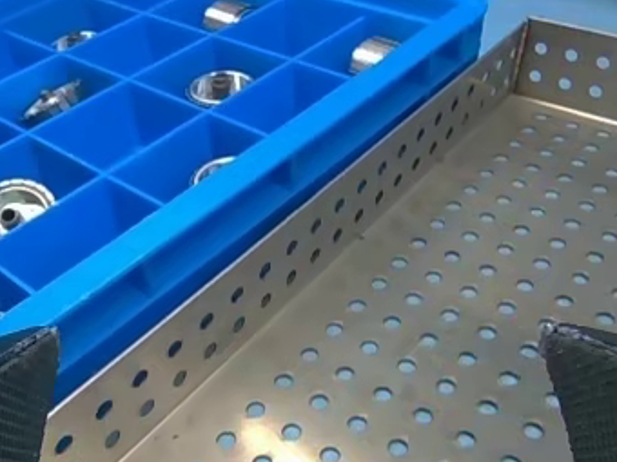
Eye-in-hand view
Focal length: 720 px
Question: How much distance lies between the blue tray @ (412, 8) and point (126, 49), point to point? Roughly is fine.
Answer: 6 inches

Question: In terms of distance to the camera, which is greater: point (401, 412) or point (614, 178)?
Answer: point (614, 178)

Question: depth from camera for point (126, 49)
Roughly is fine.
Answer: 17 inches

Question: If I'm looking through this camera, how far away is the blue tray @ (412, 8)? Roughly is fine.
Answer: 16 inches

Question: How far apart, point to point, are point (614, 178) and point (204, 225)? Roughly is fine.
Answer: 9 inches

